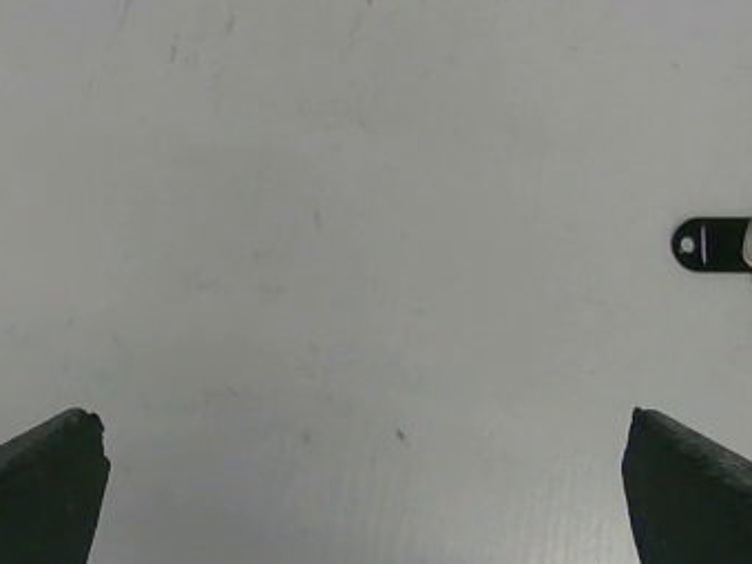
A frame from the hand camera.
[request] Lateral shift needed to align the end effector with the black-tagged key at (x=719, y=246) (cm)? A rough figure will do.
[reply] Right 13 centimetres
